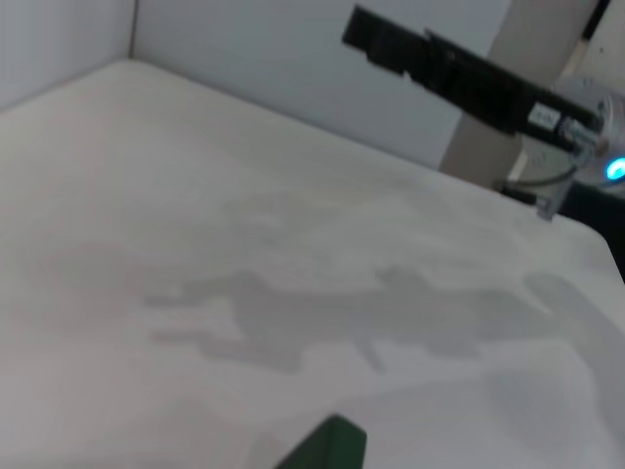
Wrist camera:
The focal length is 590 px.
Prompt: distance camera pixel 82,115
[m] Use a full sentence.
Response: The camera sees pixel 82,115 at a depth of 0.564 m.

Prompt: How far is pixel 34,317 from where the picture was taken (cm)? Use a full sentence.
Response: The distance from the camera to pixel 34,317 is 34.5 cm.

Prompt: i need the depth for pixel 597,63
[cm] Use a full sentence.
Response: Relative to the camera, pixel 597,63 sits at a depth of 153.9 cm.

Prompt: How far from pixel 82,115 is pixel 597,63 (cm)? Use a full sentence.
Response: Pixel 597,63 and pixel 82,115 are 140.5 cm apart.

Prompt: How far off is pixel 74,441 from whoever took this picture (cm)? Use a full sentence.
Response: Seen from the camera, pixel 74,441 lies at a depth of 28.8 cm.

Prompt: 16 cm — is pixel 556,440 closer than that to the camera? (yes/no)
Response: No

